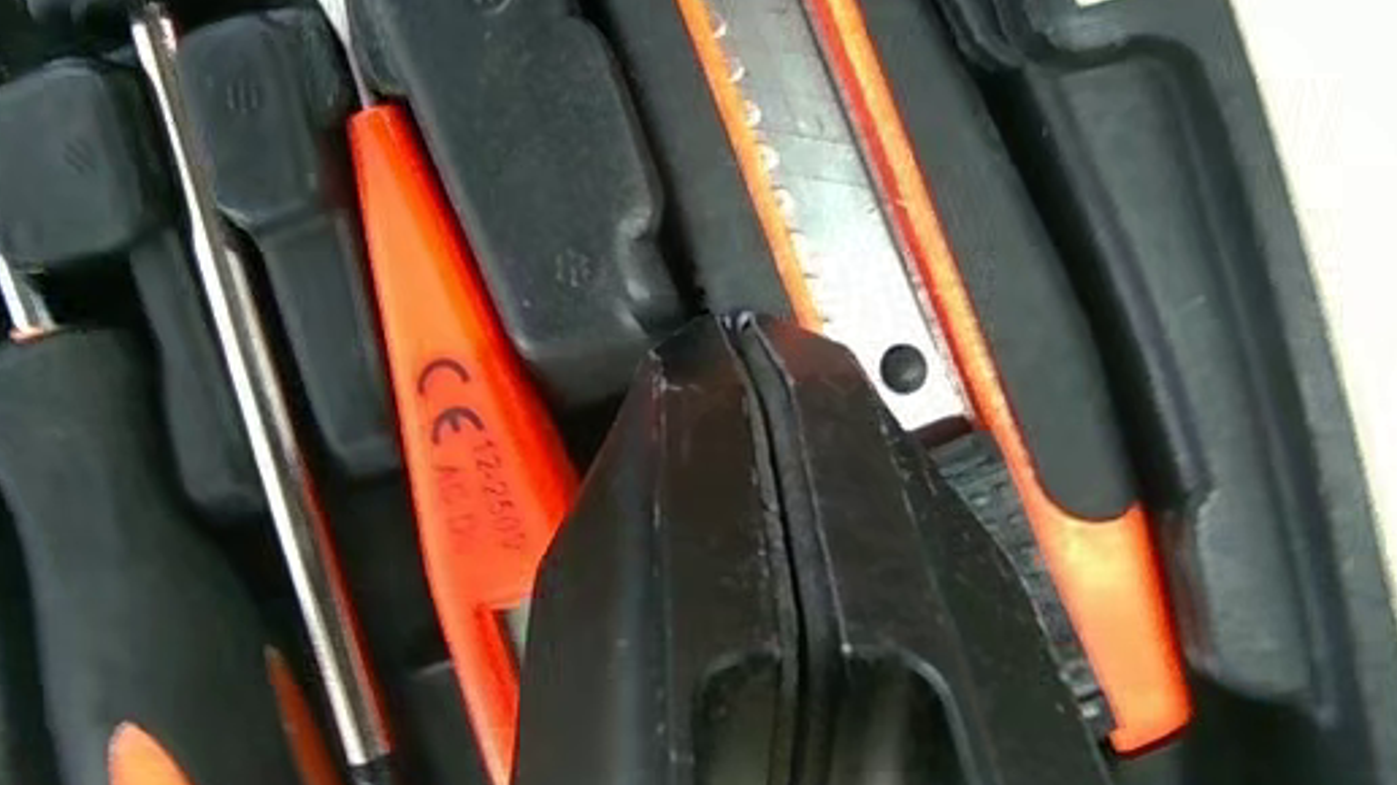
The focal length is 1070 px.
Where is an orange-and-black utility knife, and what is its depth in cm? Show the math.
Location: (867, 185)
Edge pixels: (760, 233), (994, 127)
Apparent size = √((994 − 760)² + (233 − 127)²) = 257 px
Actual size ≈ 2.5 cm
Distance from the camera = focal length × actual size ÷ apparent size = 1070 × 2.5 ÷ 257 = 10.4 cm
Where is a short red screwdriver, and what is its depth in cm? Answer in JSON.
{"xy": [434, 393], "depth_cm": 10.9}
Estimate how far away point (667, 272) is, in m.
0.108
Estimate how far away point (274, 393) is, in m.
0.113
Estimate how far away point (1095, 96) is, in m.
0.101
